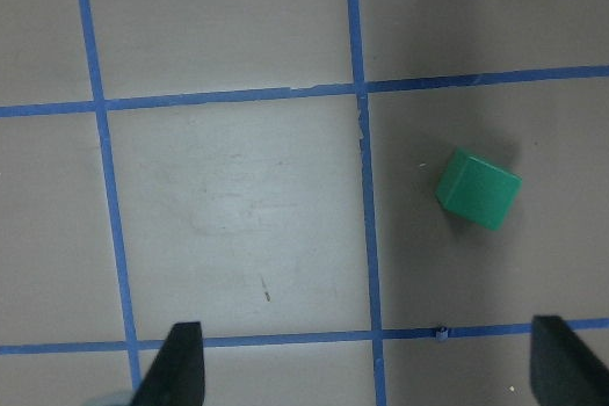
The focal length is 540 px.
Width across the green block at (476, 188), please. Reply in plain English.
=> Somewhere near 6.0cm.
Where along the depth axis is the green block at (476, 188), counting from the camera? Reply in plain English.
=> Maybe 46.1cm.
